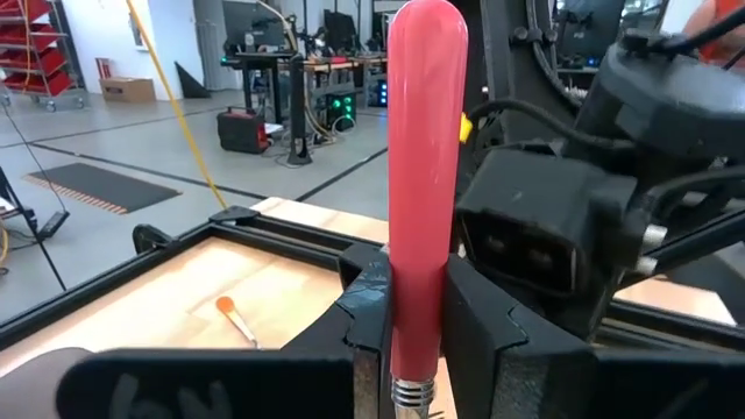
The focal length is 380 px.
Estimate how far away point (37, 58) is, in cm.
479.9
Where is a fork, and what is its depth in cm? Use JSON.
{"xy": [426, 175], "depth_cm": 8.4}
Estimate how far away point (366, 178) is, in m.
3.438
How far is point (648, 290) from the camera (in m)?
0.485
